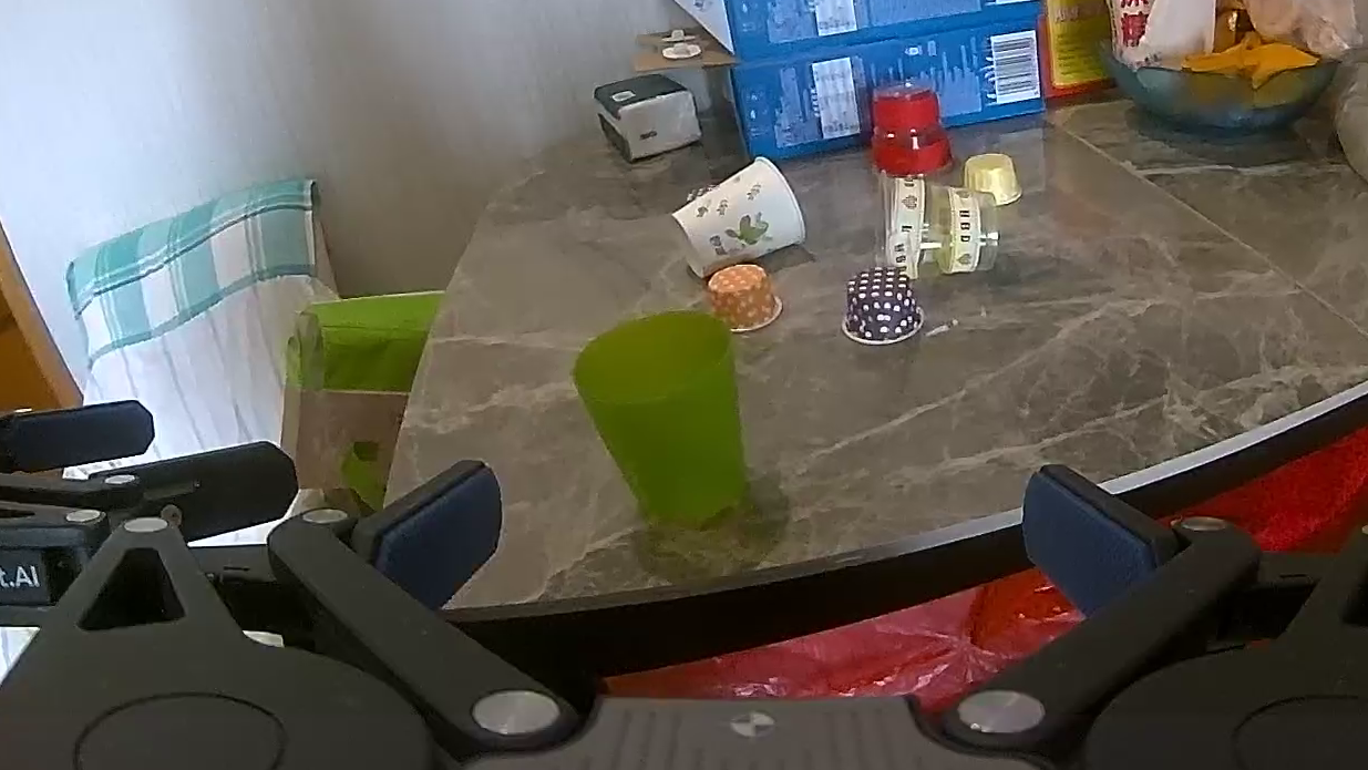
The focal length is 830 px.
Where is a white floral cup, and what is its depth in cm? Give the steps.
Position in the image: (746, 218)
Edge pixels: (684, 239), (793, 195)
Span in pixels = sqrt((793 - 684)**2 + (239 - 195)**2) = 118 px
Physical span ~ 8.0 cm
Depth = focal length * physical span / span in pixels = 830 * 8.0 / 118 = 56.3 cm
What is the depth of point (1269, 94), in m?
0.562
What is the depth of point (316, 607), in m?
0.071
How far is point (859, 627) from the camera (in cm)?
34.3
